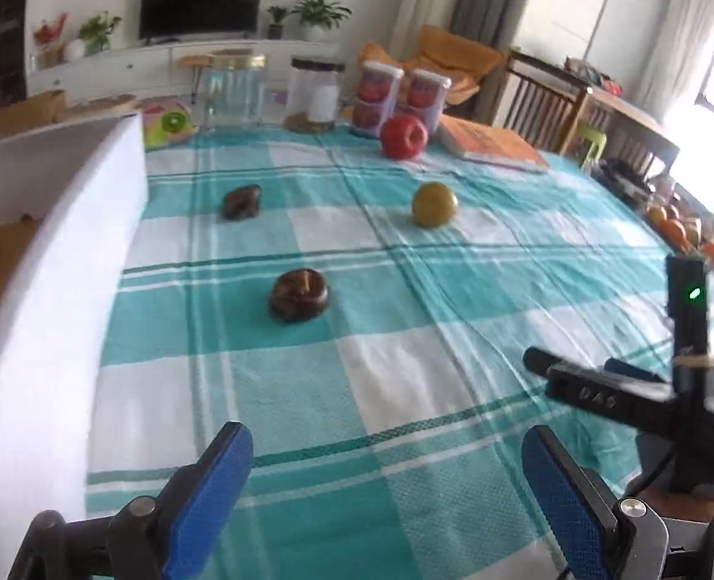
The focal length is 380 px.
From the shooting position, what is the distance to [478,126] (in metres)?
0.69

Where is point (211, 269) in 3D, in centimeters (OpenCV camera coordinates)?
(-12.2, -1.9, 30.4)

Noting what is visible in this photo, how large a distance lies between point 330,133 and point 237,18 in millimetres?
2513

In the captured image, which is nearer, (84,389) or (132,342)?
(84,389)

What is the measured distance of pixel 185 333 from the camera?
0.821 feet

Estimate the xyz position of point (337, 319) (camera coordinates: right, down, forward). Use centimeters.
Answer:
(-1.5, 2.2, 28.5)

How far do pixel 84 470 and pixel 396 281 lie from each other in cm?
27.8

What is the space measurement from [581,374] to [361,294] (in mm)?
181

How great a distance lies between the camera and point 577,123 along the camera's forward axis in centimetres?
175.0

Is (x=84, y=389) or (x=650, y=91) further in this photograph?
(x=650, y=91)

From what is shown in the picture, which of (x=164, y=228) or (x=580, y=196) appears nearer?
(x=164, y=228)

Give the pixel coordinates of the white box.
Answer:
(50, 261)

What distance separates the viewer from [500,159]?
0.60 meters

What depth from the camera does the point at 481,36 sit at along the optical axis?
214.3 cm

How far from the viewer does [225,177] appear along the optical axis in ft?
1.39

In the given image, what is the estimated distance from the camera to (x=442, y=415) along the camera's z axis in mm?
236

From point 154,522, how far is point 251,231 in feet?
1.02

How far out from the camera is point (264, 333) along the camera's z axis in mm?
264
